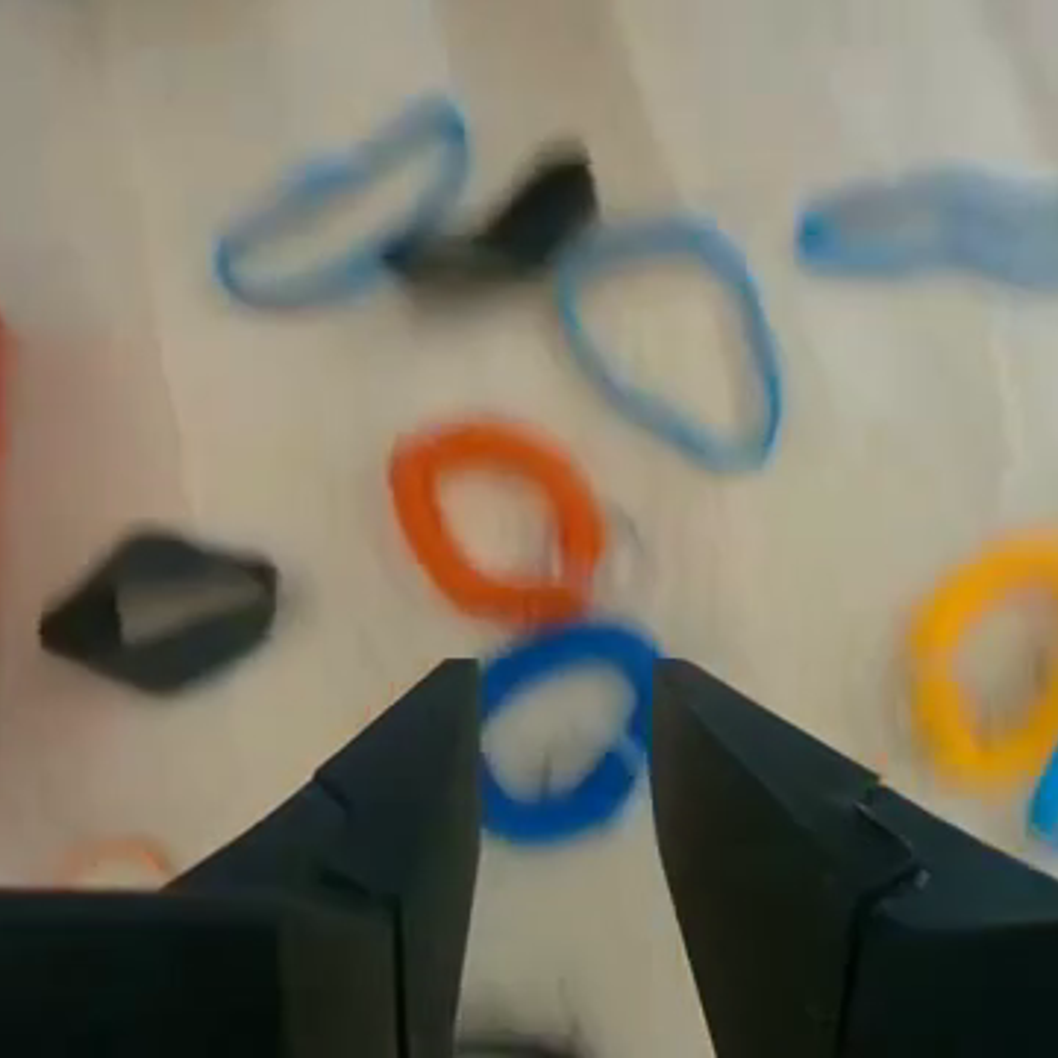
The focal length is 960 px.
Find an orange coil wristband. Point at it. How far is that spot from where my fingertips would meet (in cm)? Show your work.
Where the fingertips would meet: pixel (561, 705), depth ~ 11.0 cm
Orange coil wristband: pixel (474, 445), depth ~ 23.3 cm
Forward = object depth - fingertip depth = 23.3 - 11.0 = 12.3 cm
Right of the fingertips ~ -1.0 cm
Down from the fingertips ~ -4.2 cm
Distance = sqrt(forward**2 + right**2 + down**2) = sqrt(12.3**2 + (-1.0)**2 + (-4.2)**2) = 13.0 cm
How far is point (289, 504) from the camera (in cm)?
23.7
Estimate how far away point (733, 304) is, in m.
0.241
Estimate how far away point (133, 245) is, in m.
0.257
